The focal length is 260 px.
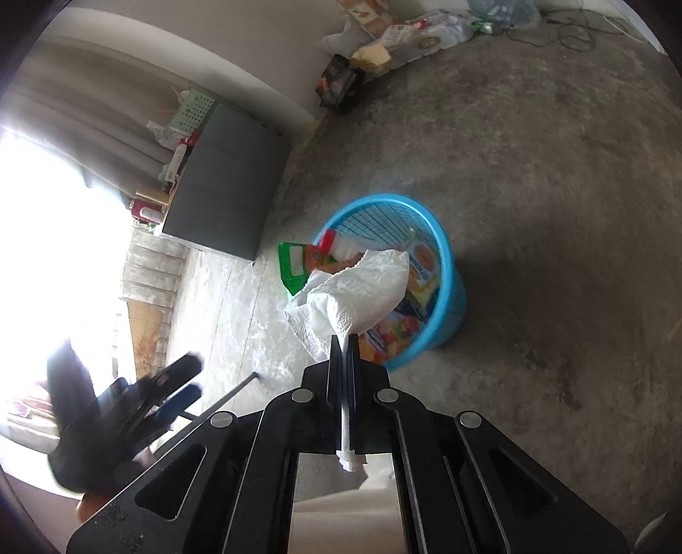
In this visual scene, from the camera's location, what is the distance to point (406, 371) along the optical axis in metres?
0.479

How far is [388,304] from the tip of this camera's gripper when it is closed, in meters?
0.031

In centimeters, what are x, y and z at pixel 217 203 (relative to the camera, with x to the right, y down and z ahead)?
(-47.4, -27.8, 83.4)

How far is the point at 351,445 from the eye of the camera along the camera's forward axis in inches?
2.67

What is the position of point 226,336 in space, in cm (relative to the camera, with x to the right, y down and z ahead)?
(-51.2, 23.8, 99.6)

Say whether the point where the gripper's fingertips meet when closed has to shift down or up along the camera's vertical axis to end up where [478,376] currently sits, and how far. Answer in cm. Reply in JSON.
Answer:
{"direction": "down", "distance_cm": 12.8}

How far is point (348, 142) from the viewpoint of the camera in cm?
76.8

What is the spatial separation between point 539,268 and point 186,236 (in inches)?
38.64

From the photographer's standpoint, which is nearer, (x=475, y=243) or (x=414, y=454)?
(x=414, y=454)

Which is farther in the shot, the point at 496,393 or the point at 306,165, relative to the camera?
the point at 306,165

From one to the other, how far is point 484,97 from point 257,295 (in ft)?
3.087

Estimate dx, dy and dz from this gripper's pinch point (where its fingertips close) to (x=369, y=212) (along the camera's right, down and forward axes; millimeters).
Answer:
(30, -136, 249)

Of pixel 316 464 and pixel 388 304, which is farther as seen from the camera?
pixel 316 464

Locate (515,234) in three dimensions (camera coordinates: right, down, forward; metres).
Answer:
(0.299, -0.082, 0.396)

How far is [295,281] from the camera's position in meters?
0.356

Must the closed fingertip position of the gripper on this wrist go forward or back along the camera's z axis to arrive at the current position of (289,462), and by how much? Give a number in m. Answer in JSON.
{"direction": "back", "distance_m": 0.074}

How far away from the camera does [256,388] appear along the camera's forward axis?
78.1 centimetres

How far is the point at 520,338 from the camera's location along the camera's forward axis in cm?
35.8

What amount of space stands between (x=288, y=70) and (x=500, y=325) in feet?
3.687

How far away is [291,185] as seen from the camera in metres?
0.927

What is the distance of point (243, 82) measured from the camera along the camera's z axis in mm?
737

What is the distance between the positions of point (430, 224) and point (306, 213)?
23.33 inches

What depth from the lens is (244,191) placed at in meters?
0.907

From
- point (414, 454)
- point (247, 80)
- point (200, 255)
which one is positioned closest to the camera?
point (414, 454)

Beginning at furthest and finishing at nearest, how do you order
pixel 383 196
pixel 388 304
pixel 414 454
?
pixel 383 196
pixel 388 304
pixel 414 454

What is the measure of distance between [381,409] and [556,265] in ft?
1.416

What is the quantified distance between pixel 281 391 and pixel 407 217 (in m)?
0.606
